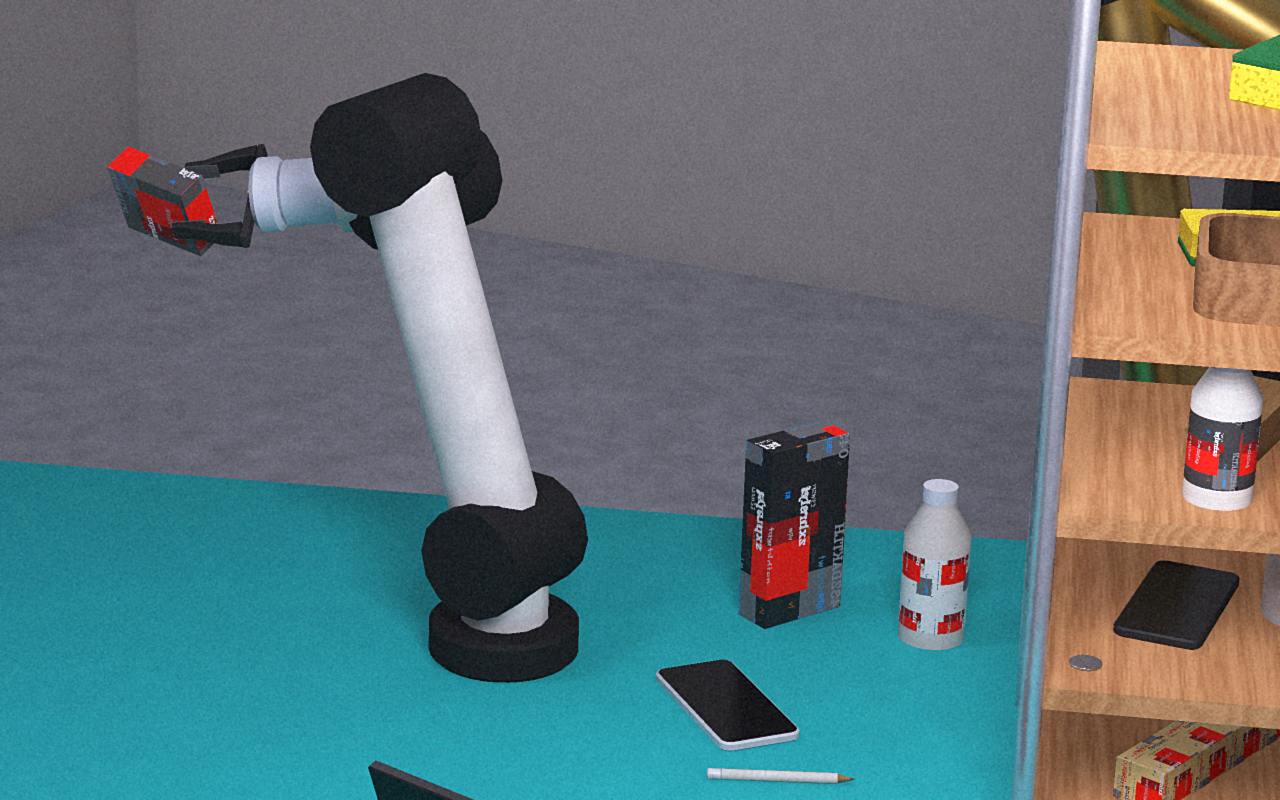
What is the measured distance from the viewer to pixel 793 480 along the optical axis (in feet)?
9.20

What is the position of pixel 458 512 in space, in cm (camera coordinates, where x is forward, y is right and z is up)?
(269.4, -15.1, -9.4)

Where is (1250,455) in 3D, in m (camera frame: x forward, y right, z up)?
(2.347, 0.443, -0.040)

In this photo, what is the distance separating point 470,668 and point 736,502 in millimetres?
2057

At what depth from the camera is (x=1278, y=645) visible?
2470mm

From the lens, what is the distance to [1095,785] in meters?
2.55

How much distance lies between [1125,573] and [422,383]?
1.971 feet

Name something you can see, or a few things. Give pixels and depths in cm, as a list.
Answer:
- bottle (935, 571): 278.5 cm

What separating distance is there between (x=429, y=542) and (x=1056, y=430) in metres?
0.64

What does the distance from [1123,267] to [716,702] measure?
1.728 feet

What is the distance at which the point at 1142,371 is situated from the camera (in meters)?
2.70

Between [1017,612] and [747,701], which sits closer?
[747,701]

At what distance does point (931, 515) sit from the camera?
2.78 metres

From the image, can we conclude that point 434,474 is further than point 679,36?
No

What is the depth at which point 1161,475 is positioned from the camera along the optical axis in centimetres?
241.5

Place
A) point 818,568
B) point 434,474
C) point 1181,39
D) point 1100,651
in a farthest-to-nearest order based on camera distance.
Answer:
point 1181,39
point 434,474
point 818,568
point 1100,651

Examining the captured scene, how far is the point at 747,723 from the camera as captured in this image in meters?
2.65

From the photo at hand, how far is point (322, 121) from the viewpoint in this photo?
8.704ft
